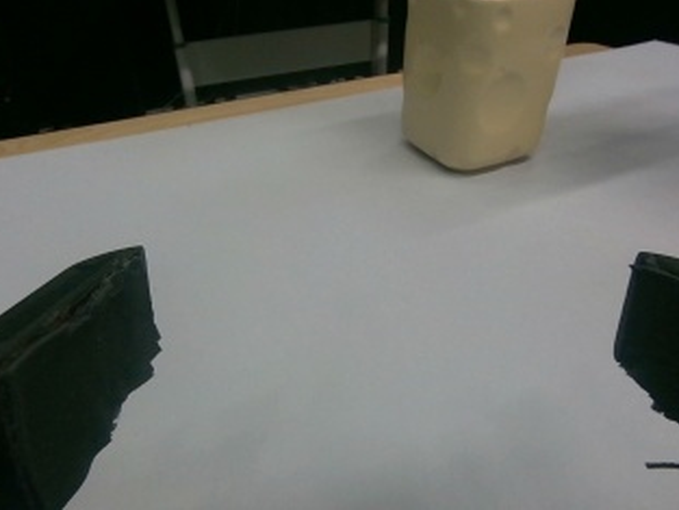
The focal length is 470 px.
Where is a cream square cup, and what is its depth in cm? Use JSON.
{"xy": [484, 42], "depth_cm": 27.0}
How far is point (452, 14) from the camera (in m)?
0.274
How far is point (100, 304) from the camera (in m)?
0.071
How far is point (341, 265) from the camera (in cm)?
25.1
